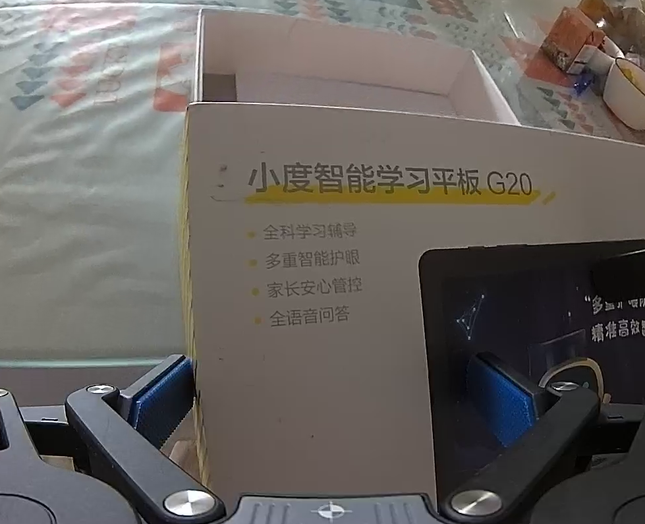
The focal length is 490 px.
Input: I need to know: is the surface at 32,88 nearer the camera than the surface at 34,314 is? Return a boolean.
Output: false
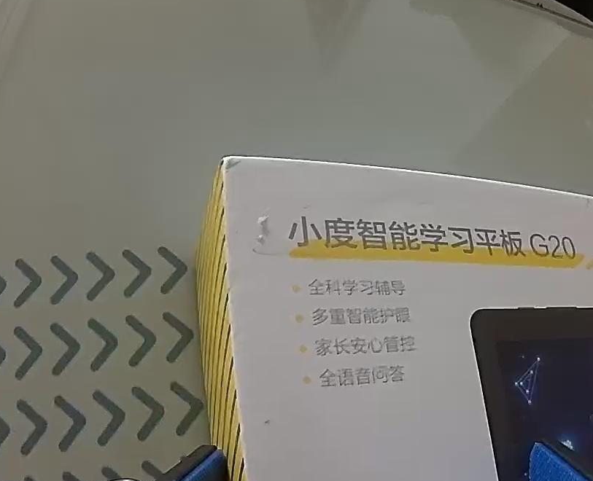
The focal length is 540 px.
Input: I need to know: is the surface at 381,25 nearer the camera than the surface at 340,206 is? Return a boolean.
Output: false
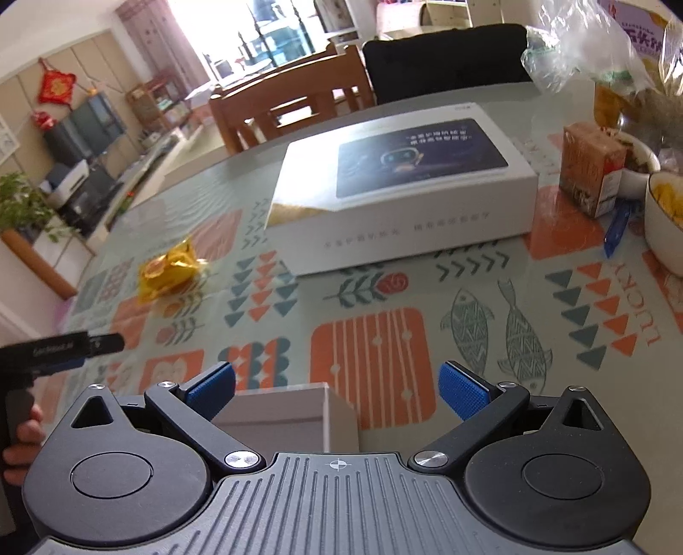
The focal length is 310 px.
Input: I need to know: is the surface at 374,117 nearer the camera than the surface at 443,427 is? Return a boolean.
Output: false
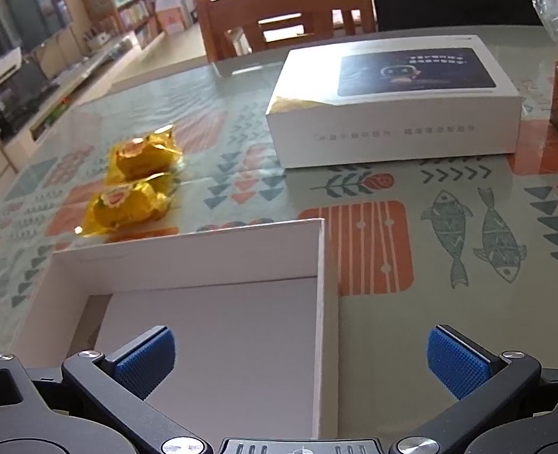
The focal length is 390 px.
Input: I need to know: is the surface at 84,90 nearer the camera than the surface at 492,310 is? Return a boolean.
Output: false
